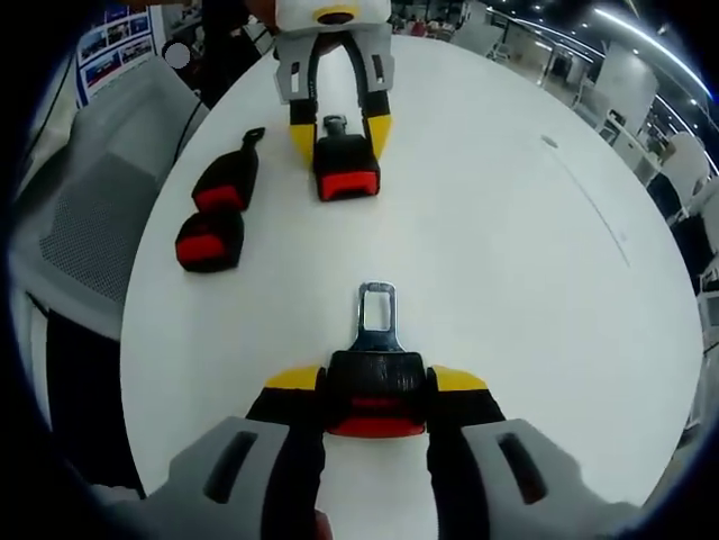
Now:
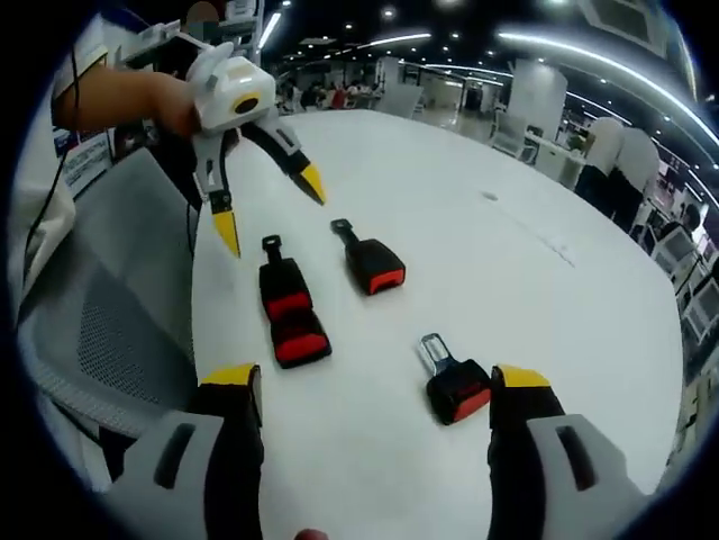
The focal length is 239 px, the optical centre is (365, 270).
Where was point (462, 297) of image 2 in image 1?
[465, 240]
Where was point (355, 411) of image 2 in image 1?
[231, 349]
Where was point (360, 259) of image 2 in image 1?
[323, 154]
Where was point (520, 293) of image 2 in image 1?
[558, 268]
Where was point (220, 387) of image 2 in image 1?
on the gripper
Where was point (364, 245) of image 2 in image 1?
[340, 137]
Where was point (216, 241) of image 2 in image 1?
[207, 134]
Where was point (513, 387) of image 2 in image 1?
on the gripper
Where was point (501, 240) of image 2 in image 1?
[553, 192]
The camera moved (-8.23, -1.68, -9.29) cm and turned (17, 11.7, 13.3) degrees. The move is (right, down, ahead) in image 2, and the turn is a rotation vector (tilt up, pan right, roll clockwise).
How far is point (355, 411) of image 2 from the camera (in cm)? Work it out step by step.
In image 1: (231, 349)
Lens distortion: too large to triangulate
Depth by eye: about 18.2 cm
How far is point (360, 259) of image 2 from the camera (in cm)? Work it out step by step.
In image 1: (323, 154)
Lens distortion: too large to triangulate
Depth by eye: about 28.1 cm
